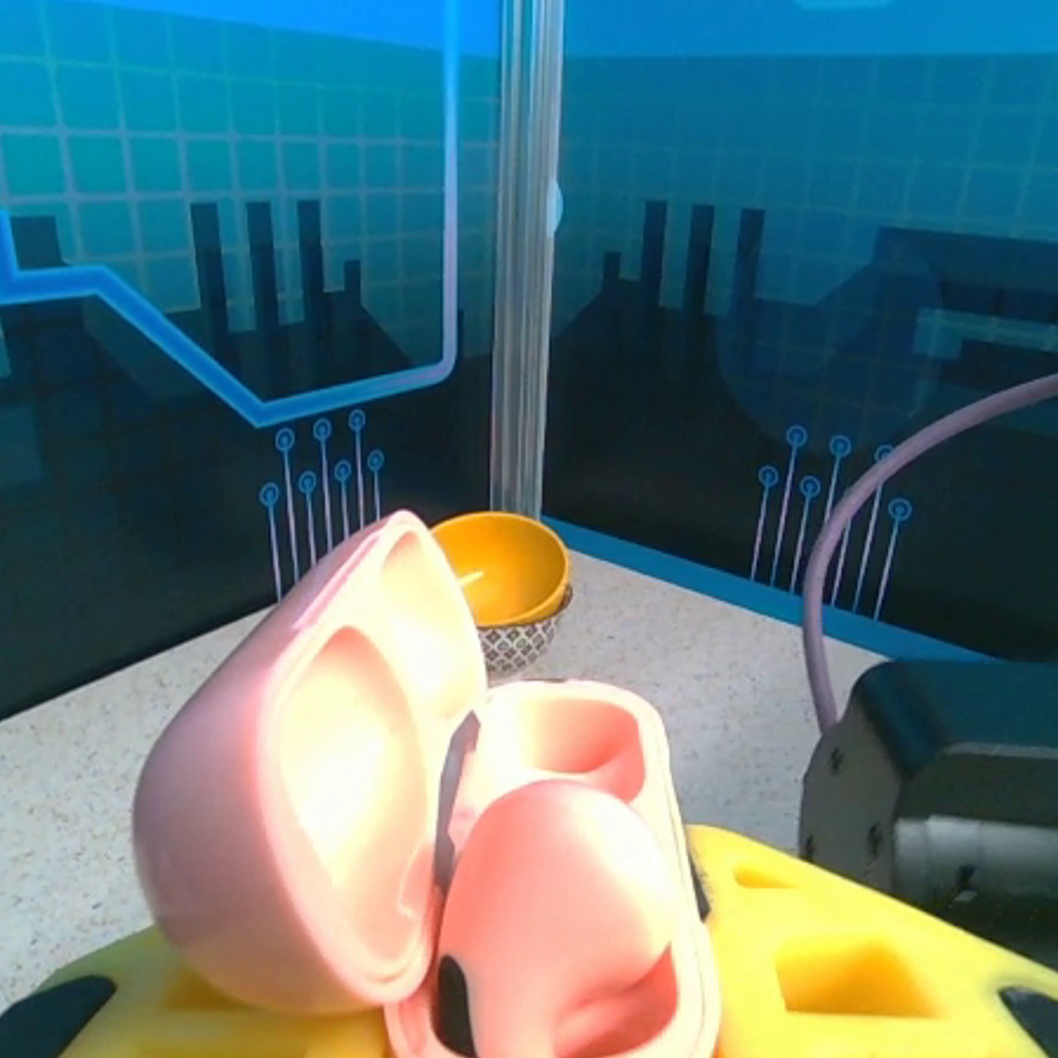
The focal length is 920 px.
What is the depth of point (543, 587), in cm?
62.7
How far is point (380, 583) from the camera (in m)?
0.08
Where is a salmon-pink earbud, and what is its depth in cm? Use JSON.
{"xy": [564, 903], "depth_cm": 5.7}
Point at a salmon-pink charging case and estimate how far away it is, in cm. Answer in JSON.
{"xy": [286, 832], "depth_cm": 4.6}
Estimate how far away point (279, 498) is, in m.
0.70
